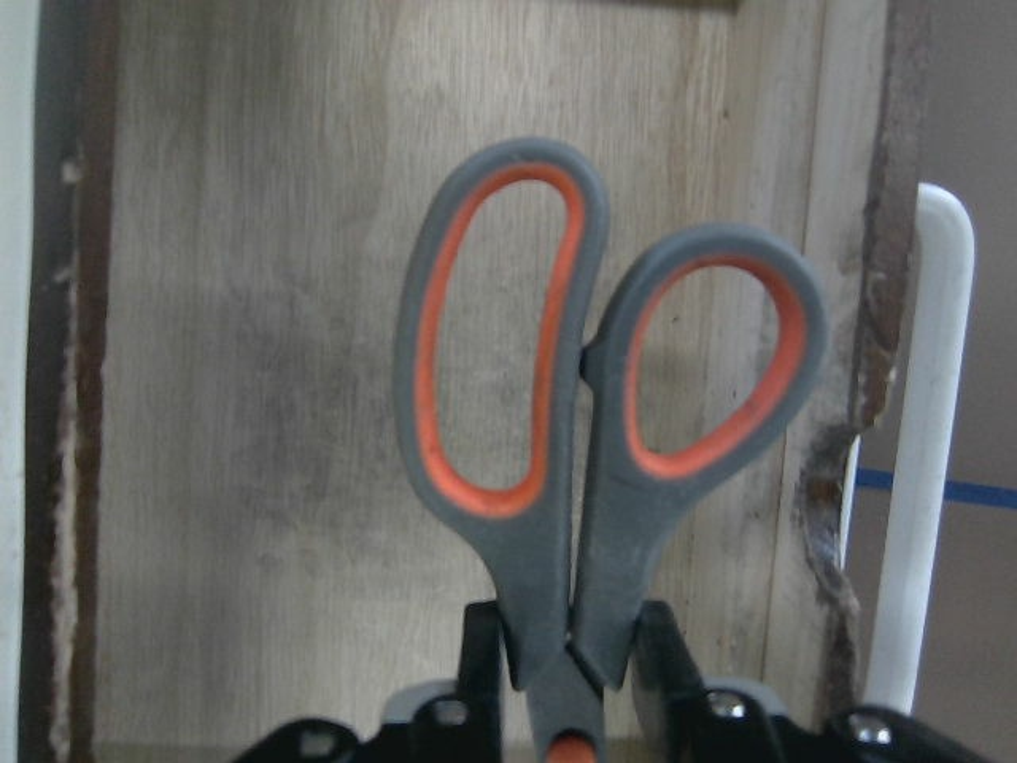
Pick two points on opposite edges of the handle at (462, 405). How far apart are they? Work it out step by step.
Actual size: about 3.5 cm
Endpoints: (394, 399), (573, 417)
Apparent size = sqrt((573 - 394)^2 + (417 - 399)^2) = 180 px
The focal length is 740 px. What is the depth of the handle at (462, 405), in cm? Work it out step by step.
Distance = focal length * actual size / apparent size = 740 * 3.5 / 180 = 14.4 cm
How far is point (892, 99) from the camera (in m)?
0.175
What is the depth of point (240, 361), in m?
0.219
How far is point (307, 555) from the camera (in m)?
0.229
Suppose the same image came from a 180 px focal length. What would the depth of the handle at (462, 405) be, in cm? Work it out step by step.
Distance = focal length * actual size / apparent size = 180 * 3.5 / 180 = 3.5 cm
